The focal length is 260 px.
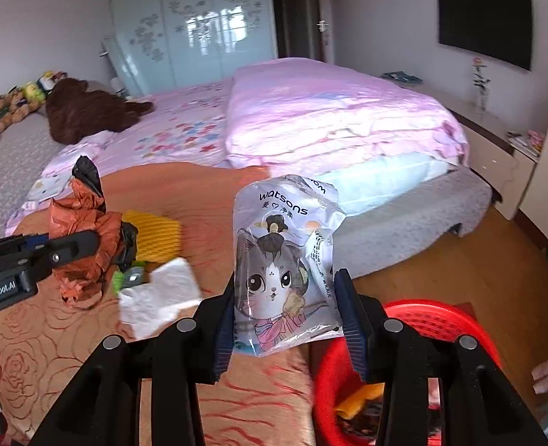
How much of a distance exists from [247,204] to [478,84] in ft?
6.121

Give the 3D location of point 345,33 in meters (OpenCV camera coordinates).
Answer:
(0.993, -2.733, 2.891)

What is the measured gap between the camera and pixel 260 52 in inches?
118.35

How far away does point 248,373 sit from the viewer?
185 mm

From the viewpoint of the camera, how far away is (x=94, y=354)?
0.192 feet

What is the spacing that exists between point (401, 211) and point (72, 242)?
87.0 cm

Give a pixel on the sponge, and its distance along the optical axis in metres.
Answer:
[153, 232], 0.273 metres

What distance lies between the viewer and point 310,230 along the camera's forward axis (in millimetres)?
99

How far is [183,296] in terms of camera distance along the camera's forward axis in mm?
229

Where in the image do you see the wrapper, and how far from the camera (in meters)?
(82,218), 0.148 meters

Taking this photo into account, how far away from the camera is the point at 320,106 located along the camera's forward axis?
0.722 meters

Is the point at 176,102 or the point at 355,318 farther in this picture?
the point at 176,102

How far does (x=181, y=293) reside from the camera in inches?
9.10

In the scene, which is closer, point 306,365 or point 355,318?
point 355,318

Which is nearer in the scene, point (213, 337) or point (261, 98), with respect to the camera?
point (213, 337)

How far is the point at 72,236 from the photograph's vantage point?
0.446 ft

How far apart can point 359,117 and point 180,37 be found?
3.331 metres

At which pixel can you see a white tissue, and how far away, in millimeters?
[159, 295], 232 millimeters

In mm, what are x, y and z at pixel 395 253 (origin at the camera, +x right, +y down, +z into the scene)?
(451, 118, 881)

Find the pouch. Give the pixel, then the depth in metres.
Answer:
(284, 266), 0.098 metres

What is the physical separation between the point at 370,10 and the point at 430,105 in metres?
2.575
